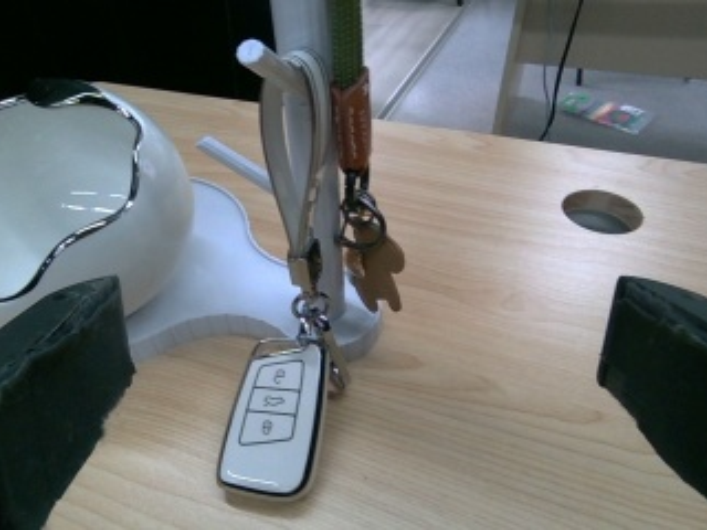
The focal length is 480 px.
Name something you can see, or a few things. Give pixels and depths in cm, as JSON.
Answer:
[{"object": "small brown bear charm", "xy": [374, 270], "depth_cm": 22.5}]

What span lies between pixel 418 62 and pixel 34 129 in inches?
86.71

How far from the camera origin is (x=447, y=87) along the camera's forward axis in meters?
2.04

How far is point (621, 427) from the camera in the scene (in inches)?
8.63

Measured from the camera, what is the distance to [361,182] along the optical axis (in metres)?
0.20

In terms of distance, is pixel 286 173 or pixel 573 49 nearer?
pixel 286 173

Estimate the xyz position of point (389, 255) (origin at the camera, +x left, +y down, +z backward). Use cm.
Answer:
(-1.5, -0.4, -21.1)

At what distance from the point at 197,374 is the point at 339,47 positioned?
170 millimetres

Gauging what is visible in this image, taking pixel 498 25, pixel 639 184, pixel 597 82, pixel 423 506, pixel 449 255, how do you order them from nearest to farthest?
pixel 423 506, pixel 449 255, pixel 639 184, pixel 597 82, pixel 498 25

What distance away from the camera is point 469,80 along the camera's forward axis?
207.8 cm

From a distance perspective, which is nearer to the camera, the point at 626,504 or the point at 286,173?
the point at 286,173

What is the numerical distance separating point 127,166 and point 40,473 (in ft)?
0.75

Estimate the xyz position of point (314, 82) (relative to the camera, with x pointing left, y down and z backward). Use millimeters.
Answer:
(13, -61, -160)

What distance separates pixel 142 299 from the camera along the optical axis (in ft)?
0.75

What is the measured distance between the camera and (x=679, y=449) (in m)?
0.07

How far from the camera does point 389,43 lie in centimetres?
242.7

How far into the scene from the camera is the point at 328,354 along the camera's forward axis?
0.702 ft

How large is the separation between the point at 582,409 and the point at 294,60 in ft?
0.64
